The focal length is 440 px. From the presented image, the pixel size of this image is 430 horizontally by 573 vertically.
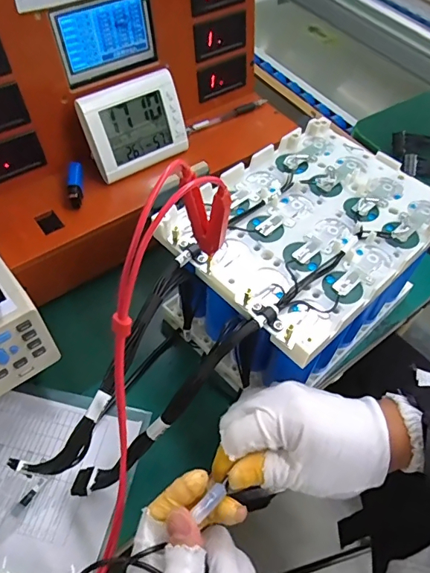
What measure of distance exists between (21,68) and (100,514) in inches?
16.55

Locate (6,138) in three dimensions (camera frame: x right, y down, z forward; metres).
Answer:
(-0.216, -0.153, 0.456)

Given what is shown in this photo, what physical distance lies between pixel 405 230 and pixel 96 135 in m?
0.321

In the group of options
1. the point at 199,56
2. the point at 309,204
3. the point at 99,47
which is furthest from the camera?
the point at 199,56

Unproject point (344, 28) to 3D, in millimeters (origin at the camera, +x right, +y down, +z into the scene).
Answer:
(321, -638, 1093)

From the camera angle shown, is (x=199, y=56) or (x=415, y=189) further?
(x=199, y=56)

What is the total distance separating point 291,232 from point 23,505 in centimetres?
33.4

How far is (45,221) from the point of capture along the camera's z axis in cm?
47.1

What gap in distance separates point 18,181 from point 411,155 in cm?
49.9

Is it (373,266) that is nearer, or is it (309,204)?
(373,266)

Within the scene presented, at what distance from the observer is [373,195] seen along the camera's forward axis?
41.4 cm

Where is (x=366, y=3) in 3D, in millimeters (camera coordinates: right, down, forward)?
(355, -663, 1034)

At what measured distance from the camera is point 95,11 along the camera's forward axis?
43.9 cm

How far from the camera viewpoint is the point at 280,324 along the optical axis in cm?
33.1

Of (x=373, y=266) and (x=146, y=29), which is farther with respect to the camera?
(x=146, y=29)

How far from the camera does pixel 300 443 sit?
0.288m

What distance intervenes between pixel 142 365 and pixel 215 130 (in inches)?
12.17

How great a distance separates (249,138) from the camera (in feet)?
1.870

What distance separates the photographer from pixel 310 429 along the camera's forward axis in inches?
11.23

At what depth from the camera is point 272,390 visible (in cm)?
31.7

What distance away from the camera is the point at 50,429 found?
42.8cm

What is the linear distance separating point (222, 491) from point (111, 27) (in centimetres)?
45.1

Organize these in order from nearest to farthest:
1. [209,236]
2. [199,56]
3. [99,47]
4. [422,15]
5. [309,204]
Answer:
[209,236], [309,204], [99,47], [199,56], [422,15]
